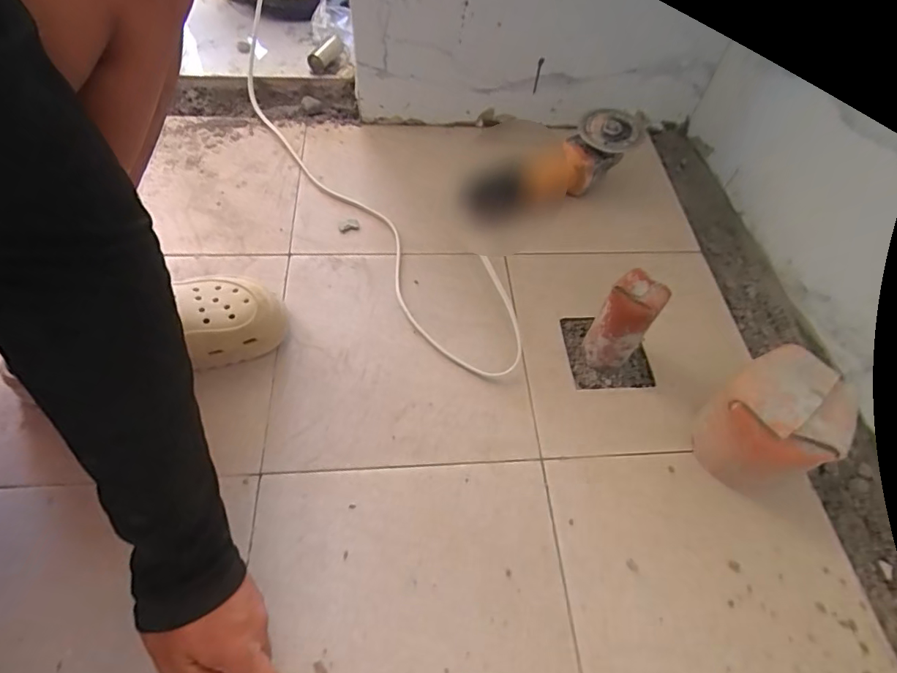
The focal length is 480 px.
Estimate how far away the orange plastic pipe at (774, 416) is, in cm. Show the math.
Edge pixels: (695, 423), (857, 423)
Actual size ≈ 16.6 cm
Apparent size = 857 − 695 = 162 px
Depth = focal length × actual size ÷ apparent size = 480 × 16.6 ÷ 162 = 49.2 cm
